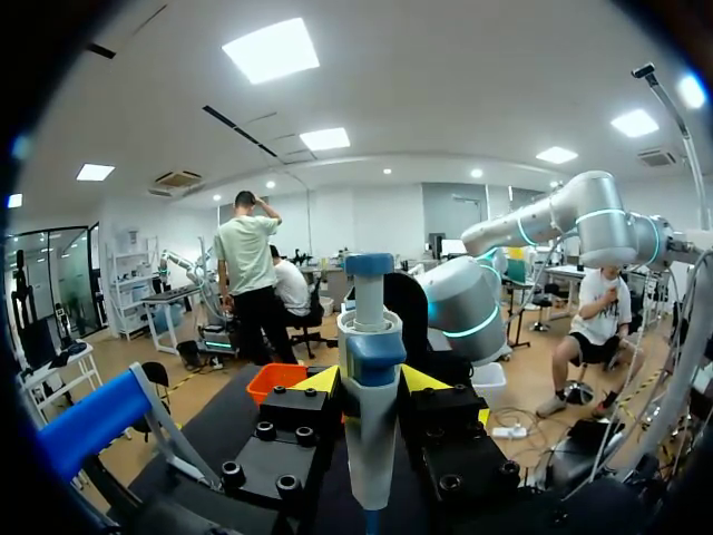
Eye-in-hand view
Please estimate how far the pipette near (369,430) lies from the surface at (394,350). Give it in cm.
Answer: The actual distance between the pipette near (369,430) and the surface at (394,350) is close to 4 cm.
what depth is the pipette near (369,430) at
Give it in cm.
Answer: As far as I can tell, the pipette near (369,430) is 9 cm from the camera.
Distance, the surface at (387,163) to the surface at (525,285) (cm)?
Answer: The surface at (387,163) and the surface at (525,285) sit about 296 cm from each other.
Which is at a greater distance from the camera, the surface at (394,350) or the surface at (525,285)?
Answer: From the camera's viewpoint, the farther of the surface at (394,350) and the surface at (525,285) is the surface at (525,285).
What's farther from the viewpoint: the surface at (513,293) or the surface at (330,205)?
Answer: Between the surface at (513,293) and the surface at (330,205), the more distant from the lens is the surface at (330,205).
